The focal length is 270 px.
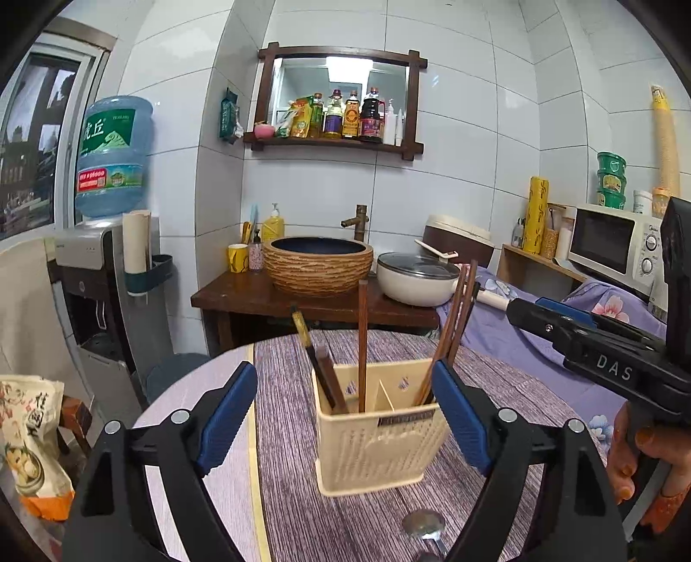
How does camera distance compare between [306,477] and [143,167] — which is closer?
[306,477]

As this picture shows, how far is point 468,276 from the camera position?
0.255 meters

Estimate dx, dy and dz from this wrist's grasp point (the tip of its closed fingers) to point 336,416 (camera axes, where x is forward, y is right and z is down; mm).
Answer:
(58, -7, 63)

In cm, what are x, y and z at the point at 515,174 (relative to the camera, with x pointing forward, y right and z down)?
(104.4, 86.5, -59.1)

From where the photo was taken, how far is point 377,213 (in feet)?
3.701

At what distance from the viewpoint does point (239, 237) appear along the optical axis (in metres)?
1.132

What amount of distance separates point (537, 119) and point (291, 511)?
176.5cm

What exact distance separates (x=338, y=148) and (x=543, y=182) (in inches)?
37.18

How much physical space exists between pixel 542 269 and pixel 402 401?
3.821ft

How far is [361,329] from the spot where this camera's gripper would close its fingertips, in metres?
0.083

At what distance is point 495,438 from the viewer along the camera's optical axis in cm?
6.6

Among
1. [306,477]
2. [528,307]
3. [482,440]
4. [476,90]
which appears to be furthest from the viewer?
[476,90]

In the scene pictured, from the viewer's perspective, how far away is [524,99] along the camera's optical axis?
88.7cm

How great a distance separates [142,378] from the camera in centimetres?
67.1

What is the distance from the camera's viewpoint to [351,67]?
891mm

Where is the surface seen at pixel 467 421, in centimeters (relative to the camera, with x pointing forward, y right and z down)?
(7.7, 4.3, 4.6)

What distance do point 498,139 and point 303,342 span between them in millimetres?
1345

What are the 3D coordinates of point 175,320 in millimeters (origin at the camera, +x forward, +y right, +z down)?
(851, -643, 111)

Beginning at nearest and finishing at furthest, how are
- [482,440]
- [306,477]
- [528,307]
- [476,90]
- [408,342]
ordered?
[482,440], [528,307], [306,477], [408,342], [476,90]

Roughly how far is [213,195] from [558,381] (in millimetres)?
1274

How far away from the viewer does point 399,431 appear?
209 millimetres

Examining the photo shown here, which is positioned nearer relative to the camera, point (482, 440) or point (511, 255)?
point (482, 440)

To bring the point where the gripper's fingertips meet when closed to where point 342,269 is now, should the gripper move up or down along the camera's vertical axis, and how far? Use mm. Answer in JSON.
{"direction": "up", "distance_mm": 97}

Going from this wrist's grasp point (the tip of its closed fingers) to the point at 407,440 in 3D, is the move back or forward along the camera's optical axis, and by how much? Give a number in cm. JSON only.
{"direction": "forward", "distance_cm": 8.6}

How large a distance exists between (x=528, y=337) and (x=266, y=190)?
1161mm

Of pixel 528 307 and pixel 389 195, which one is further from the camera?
pixel 389 195

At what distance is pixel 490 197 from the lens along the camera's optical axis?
109.2 cm
